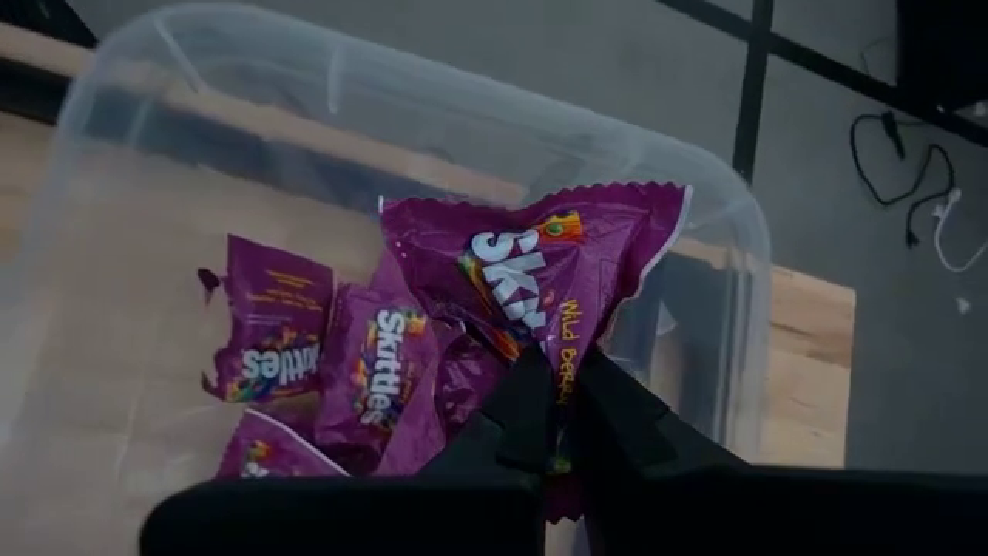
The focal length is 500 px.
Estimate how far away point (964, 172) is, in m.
1.66
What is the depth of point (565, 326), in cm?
9.7
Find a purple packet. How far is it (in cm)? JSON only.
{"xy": [275, 284], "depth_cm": 20.2}
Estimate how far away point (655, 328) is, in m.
0.30
